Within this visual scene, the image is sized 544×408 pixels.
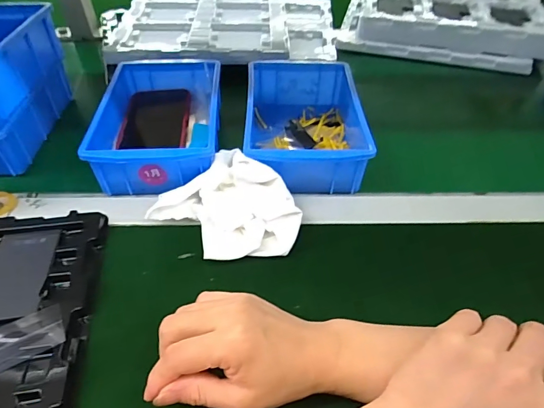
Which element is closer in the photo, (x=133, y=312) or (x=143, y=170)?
(x=133, y=312)

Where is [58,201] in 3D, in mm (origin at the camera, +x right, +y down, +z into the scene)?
(-237, -3, 428)

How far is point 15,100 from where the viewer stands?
42.5 centimetres

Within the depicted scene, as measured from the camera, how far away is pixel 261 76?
0.535 m

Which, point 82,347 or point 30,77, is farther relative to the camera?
point 30,77

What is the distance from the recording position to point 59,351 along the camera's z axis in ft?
0.970

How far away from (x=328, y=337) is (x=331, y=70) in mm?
384

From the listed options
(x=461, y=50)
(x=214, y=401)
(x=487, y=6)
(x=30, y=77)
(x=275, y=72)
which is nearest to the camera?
(x=214, y=401)

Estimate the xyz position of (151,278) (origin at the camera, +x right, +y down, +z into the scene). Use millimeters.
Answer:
(-111, 68, 356)

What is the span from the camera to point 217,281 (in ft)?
1.165

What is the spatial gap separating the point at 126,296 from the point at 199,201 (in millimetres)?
120

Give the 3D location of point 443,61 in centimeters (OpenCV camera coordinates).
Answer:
(30.0, -25.0, 68.7)

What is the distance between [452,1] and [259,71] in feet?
1.663

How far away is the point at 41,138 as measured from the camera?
0.485m

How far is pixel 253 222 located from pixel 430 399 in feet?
0.694

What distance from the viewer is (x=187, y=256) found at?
14.71 inches

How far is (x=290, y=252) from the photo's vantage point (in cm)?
37.1

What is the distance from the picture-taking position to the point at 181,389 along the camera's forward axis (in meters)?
0.250

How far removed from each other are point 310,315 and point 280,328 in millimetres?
70

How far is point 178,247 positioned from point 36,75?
0.951 feet

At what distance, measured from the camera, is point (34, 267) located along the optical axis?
350 mm

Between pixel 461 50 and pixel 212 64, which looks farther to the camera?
pixel 461 50

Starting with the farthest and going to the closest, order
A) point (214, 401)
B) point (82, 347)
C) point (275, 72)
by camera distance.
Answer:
1. point (275, 72)
2. point (82, 347)
3. point (214, 401)
